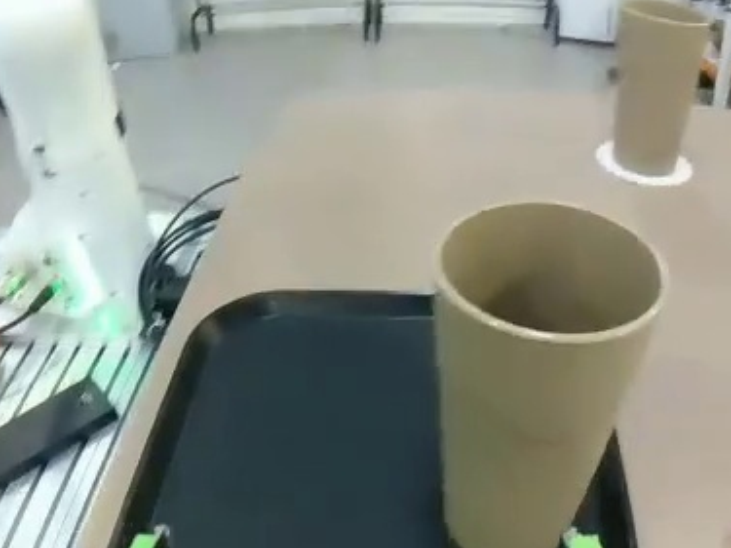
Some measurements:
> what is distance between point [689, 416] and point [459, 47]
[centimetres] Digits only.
355.8
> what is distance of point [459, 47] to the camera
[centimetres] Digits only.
368.0
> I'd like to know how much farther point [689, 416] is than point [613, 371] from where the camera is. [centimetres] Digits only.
16.5
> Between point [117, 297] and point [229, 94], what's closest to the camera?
point [117, 297]
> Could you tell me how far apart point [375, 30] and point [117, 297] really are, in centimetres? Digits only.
348.6
